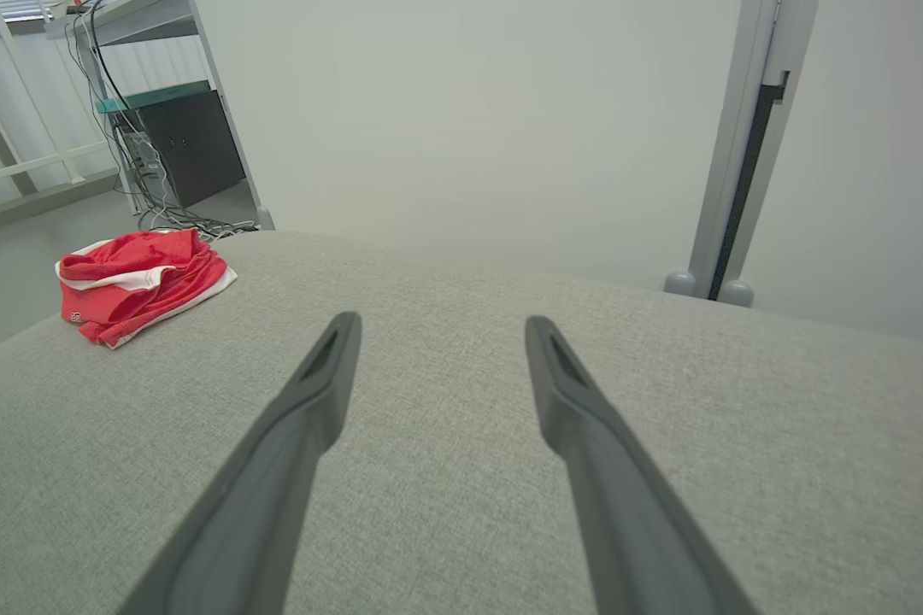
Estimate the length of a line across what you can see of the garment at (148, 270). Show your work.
True size ≈ 15.1 cm
Endpoints: (63, 316), (202, 242)
Size in the image = √((202 - 63)² + (316 - 242)²) = 157 px
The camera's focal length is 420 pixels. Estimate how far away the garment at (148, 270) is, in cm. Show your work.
Depth = focal length · true size / size in the image = 420 · 15.1 / 157 = 40.4 cm
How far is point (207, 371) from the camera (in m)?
0.30
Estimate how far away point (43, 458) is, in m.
0.26
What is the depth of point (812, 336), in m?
0.28
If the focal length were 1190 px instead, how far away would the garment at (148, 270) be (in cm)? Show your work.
Depth = focal length · true size / size in the image = 1190 · 15.1 / 157 = 114.5 cm
